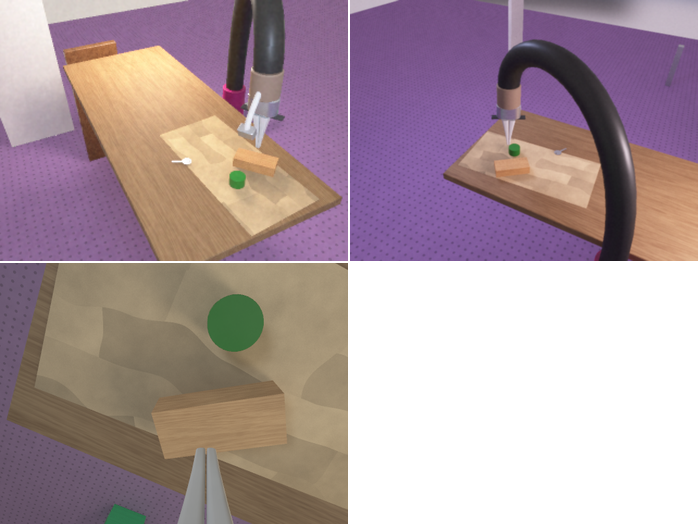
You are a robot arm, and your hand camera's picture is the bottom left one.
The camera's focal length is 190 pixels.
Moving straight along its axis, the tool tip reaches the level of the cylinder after 6.7 cm.
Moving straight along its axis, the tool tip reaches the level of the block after 6.6 cm.
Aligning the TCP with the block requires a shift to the right.
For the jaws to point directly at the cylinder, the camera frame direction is up.
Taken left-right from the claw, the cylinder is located 2.2 cm to the right.
